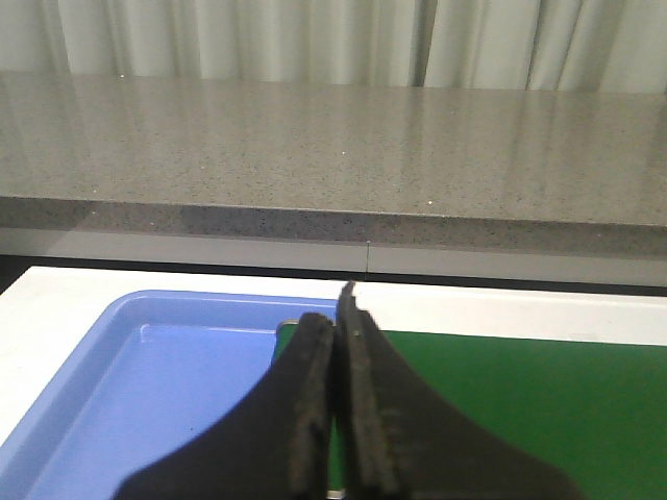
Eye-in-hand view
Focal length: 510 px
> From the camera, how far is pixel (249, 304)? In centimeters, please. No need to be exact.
52 centimetres.
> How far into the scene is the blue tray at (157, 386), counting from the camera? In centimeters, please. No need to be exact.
46 centimetres.
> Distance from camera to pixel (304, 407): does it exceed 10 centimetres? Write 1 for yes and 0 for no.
0
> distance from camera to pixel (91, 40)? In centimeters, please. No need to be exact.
112 centimetres.
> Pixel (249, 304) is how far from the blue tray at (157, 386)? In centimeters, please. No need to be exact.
11 centimetres.
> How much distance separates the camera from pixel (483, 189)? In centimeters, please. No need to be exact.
64 centimetres.
